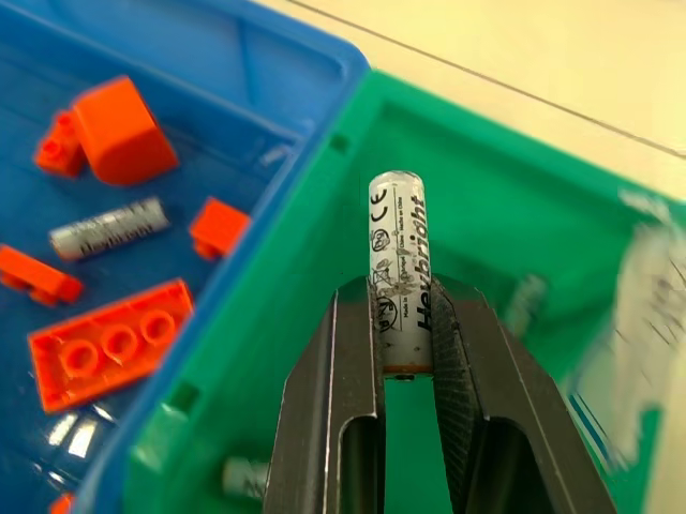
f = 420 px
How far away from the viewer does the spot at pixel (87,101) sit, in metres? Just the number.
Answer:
0.181
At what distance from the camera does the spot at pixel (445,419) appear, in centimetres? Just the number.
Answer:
7.2
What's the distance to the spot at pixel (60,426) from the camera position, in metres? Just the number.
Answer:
0.157
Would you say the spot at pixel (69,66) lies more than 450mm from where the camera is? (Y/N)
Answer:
N
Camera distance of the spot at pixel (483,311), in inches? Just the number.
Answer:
2.9
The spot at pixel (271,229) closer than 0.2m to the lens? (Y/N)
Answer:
Y
